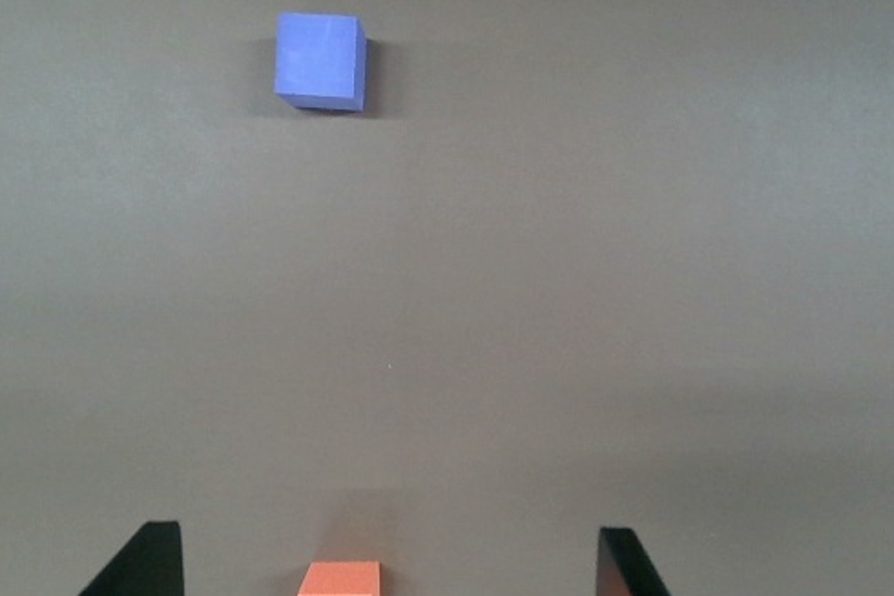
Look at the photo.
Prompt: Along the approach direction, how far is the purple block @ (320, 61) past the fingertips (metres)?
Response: 0.390 metres

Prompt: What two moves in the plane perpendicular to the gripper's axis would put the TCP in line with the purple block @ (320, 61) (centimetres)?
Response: left: 7.7 centimetres; up: 18.3 centimetres

